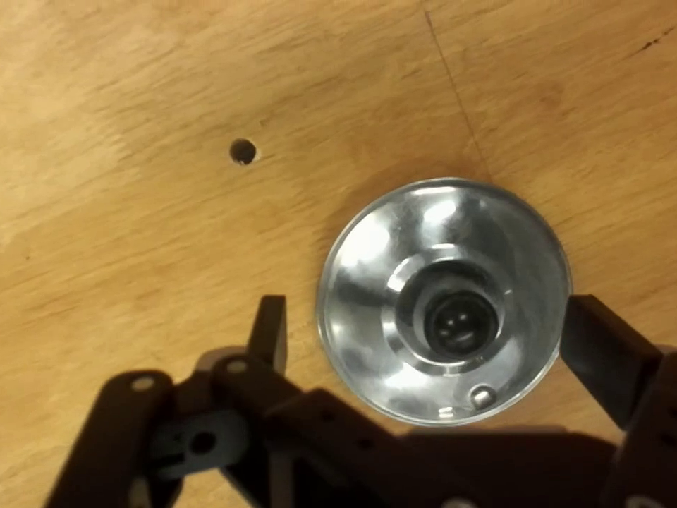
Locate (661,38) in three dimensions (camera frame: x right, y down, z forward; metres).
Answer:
(0.112, -0.074, 0.180)

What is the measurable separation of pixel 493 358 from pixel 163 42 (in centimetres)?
15.8

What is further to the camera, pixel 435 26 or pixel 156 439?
pixel 435 26

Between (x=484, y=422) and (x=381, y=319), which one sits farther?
(x=484, y=422)

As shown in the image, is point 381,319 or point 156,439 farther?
point 381,319

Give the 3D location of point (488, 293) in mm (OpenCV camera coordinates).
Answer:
(50, 13, 174)

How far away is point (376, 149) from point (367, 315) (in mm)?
59

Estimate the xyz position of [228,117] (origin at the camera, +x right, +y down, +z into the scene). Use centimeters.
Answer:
(-3.8, -4.8, 18.2)

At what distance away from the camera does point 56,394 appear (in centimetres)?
19.9

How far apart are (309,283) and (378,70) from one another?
0.262ft

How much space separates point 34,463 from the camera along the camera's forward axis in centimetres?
20.4

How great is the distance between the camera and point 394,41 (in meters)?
0.178

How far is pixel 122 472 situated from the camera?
0.270ft

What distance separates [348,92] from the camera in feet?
0.593

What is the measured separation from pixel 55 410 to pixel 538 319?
0.185 metres

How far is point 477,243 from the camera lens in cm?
17.7

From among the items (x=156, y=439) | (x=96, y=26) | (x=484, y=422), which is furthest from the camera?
(x=484, y=422)

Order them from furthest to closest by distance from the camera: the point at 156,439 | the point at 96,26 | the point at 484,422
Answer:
the point at 484,422, the point at 96,26, the point at 156,439

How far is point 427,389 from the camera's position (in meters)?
0.185

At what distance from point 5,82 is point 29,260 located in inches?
2.48

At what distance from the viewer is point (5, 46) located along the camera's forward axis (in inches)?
7.00

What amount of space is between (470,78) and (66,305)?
0.552 ft

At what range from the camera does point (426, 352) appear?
17.7 centimetres
